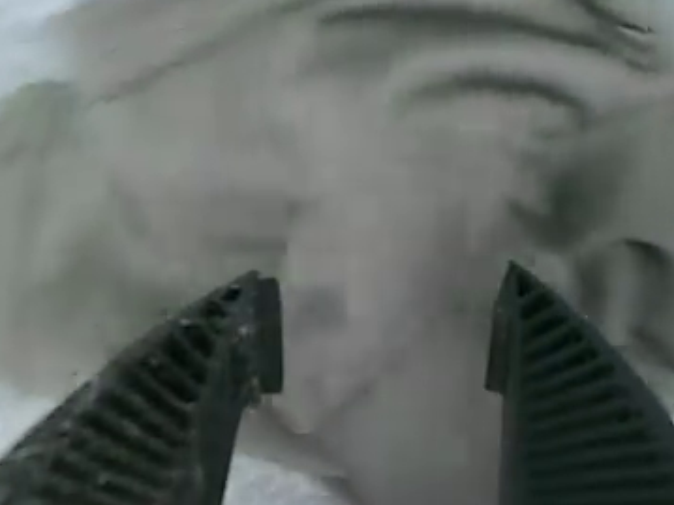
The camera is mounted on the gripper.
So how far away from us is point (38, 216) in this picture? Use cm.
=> That's 19cm.
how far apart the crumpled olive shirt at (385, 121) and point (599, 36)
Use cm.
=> ~5cm
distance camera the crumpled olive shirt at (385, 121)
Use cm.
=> Maybe 17cm.
